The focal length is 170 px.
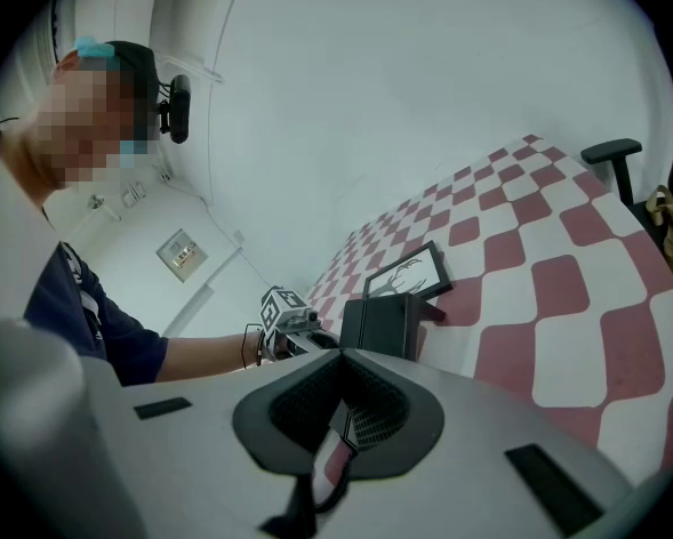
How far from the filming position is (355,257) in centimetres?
70.9

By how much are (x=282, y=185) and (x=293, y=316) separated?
105.0 centimetres

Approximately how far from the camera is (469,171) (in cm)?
44.4

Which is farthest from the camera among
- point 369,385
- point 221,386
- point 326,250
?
point 326,250

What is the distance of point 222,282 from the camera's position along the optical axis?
84.28 inches

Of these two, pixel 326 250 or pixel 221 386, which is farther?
pixel 326 250

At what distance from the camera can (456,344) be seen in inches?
7.22

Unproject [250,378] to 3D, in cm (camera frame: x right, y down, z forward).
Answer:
(-3.9, 5.0, 6.8)

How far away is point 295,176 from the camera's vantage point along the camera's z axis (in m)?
0.966

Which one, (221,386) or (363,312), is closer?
(221,386)

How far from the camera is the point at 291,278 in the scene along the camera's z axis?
92.19 inches

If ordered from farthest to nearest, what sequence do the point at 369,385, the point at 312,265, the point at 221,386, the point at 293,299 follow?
the point at 312,265
the point at 293,299
the point at 369,385
the point at 221,386

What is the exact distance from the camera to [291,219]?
1321mm

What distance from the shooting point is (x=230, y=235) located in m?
2.218

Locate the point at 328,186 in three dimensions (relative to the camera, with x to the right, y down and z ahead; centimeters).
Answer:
(-4.7, -46.3, 90.6)

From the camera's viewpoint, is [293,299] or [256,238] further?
[256,238]

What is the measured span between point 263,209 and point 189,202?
5.377 feet

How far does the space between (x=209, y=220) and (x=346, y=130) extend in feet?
7.855

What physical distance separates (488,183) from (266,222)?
1629 mm

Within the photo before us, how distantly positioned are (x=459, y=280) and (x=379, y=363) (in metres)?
0.238

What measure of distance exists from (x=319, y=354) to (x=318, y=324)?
0.240 metres

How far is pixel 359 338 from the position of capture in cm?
21.2

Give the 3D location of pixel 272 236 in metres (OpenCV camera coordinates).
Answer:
(-0.662, -0.334, 1.713)
